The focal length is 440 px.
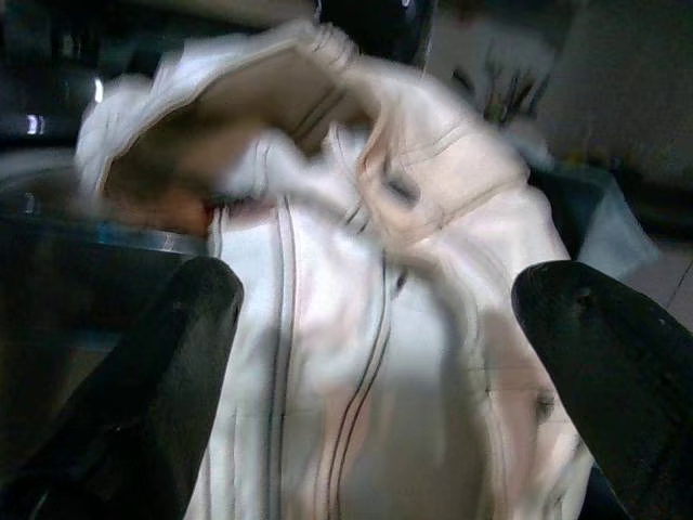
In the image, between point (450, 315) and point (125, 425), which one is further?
point (450, 315)

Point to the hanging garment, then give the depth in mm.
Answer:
(357,358), 142 mm

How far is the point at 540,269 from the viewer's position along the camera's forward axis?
0.098m

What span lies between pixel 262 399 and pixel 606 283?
0.103m

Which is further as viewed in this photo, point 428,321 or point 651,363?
point 428,321

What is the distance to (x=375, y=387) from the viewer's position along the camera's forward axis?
14.0 cm

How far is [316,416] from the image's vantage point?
13.9 centimetres

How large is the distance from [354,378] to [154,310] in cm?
7.7

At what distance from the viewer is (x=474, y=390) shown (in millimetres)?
134

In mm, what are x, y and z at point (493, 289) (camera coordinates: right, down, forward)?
(47, 11, 142)

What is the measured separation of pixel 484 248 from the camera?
0.156 metres

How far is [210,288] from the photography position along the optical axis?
88mm

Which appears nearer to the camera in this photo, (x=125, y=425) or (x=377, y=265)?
(x=125, y=425)

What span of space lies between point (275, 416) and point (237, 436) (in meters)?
0.013

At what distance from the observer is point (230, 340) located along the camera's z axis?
0.098 meters

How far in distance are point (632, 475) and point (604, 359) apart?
0.019 m

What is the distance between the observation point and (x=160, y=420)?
2.51 inches

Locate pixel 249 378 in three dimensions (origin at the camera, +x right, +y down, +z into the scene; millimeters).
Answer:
(-31, 39, 140)
